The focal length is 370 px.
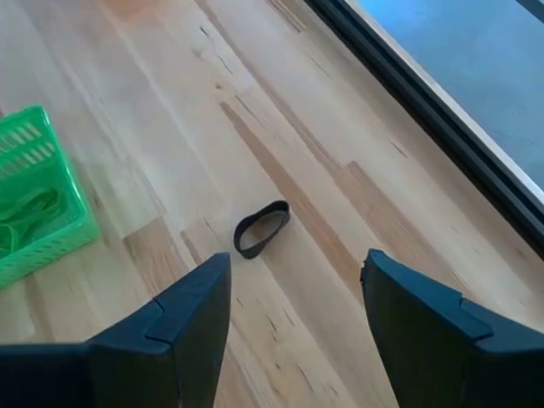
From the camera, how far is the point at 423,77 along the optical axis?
1.150 feet

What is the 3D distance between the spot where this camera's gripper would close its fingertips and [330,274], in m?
0.189

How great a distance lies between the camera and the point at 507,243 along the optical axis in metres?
0.296

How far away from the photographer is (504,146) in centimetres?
127.2

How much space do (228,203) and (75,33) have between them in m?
0.253

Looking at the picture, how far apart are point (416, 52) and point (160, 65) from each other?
1313 mm

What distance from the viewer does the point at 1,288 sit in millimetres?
291

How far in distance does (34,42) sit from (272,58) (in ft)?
0.816

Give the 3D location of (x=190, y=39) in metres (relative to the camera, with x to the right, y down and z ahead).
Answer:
(-0.083, -0.168, 0.372)

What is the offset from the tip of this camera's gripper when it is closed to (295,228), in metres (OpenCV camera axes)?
(0.010, 0.001, 0.195)

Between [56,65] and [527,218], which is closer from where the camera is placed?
[527,218]

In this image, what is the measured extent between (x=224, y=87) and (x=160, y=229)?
148 millimetres

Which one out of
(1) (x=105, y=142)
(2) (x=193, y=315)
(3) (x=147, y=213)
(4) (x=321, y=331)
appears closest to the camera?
(2) (x=193, y=315)

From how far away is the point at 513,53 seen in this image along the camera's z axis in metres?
1.403

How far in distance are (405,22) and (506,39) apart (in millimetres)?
388

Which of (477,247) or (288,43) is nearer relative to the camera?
(477,247)

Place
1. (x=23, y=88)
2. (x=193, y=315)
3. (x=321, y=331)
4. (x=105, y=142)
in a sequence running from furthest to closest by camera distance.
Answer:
(x=23, y=88) > (x=105, y=142) > (x=321, y=331) > (x=193, y=315)

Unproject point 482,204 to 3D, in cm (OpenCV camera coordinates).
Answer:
(17.5, 0.1, 30.7)

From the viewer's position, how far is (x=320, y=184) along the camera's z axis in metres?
0.317

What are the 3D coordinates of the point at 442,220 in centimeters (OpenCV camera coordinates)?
(14.0, 1.4, 30.3)

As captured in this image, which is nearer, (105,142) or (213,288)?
(213,288)

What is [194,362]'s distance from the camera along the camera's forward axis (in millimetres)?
67

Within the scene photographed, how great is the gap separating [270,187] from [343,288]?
0.103 m

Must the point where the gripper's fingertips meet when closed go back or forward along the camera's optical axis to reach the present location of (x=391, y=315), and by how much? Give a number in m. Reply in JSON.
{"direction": "back", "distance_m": 0.025}

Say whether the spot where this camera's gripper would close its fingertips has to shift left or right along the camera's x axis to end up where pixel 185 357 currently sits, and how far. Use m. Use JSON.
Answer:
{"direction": "left", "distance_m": 0.024}

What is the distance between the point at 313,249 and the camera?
0.978ft

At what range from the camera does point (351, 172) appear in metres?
0.320
